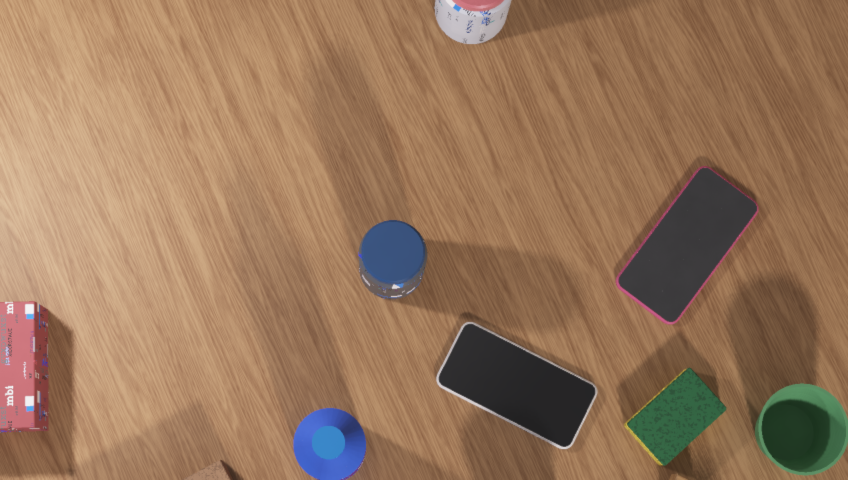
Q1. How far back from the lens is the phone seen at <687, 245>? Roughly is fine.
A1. Roughly 1.8 metres.

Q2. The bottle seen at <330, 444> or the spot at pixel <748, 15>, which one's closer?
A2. The closer one is the bottle seen at <330, 444>.

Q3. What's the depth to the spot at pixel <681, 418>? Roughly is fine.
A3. Its depth is about 1.7 metres.

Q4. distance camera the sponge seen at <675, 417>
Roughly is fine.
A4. About 1.7 metres.

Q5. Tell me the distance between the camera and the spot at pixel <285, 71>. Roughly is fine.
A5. Looks like 1.8 metres.

